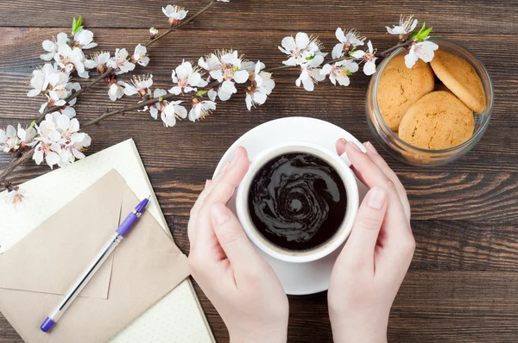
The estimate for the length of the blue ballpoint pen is 148 mm.
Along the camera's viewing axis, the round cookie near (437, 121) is 577 mm out.
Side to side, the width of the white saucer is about 143 mm.
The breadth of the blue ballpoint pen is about 9 mm.
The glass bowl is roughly 105 mm across.
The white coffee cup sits 546 mm from the camera.
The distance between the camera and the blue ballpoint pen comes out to 619 mm.
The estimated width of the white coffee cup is 94 mm.
